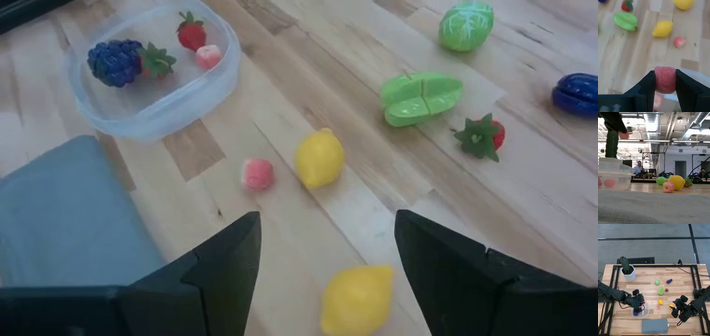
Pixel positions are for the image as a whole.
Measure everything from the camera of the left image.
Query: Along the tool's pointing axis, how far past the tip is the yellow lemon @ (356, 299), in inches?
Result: 2.4 inches
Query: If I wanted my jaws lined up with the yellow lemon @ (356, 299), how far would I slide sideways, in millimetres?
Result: Right: 26 millimetres
